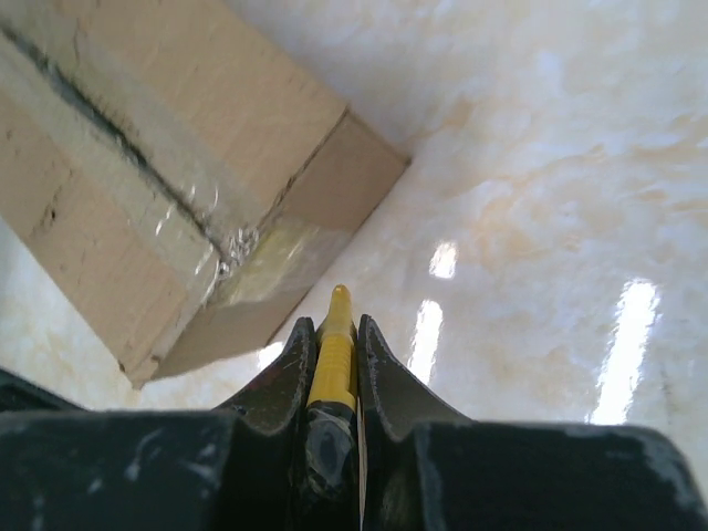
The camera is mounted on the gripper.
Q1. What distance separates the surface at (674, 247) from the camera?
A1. About 8.6in

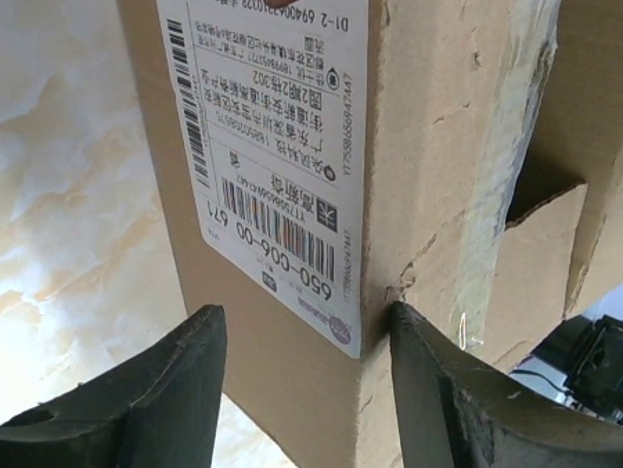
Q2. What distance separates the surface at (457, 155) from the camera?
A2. About 5.1in

